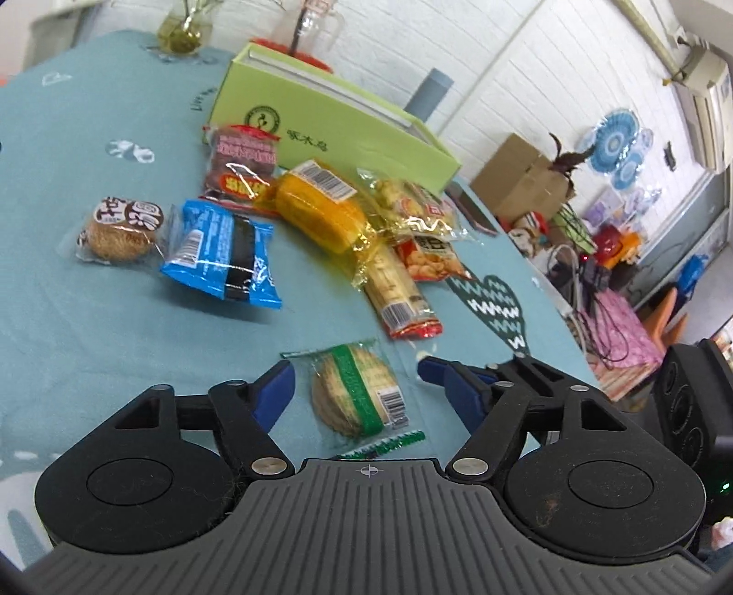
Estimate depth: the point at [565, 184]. 92.0 centimeters
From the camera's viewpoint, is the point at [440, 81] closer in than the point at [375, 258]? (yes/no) no
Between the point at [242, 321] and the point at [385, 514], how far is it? 16.8 centimeters
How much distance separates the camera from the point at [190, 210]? 21.0 centimeters
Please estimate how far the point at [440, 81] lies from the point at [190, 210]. 65.2 centimeters
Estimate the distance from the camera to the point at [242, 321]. 19.4 centimeters
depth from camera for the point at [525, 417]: 8.5 centimeters
